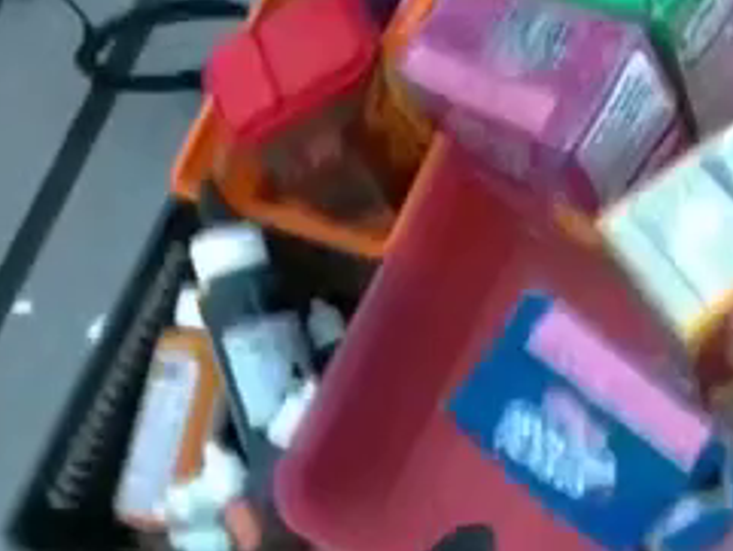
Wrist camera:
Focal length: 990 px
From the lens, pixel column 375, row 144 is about 39.6 cm away.
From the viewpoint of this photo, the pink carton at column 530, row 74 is 28.5 cm away.
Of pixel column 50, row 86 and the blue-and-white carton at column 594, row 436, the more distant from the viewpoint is pixel column 50, row 86.
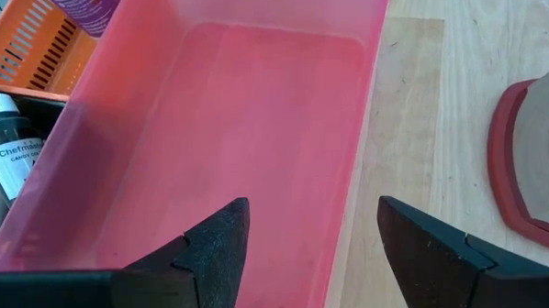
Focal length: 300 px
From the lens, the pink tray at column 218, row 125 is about 24.5 cm away.
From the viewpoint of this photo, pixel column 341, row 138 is 22.1 cm away.
